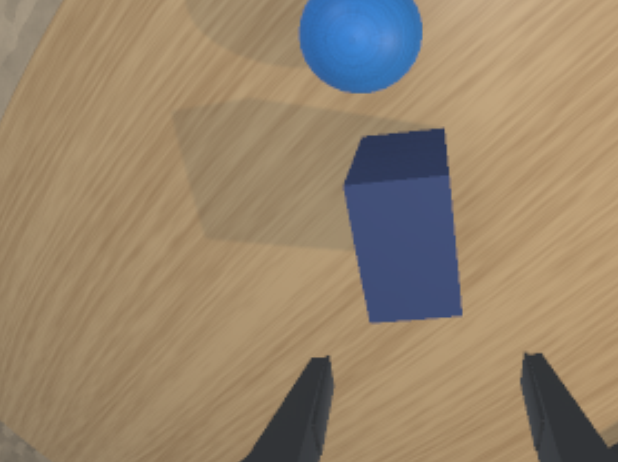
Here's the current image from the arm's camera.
1. please estimate depth for the block at x=403, y=225
0.25 metres
2. please estimate depth for the spot at pixel x=61, y=447
0.56 metres
3. please estimate depth for the ball at x=361, y=32
0.22 metres
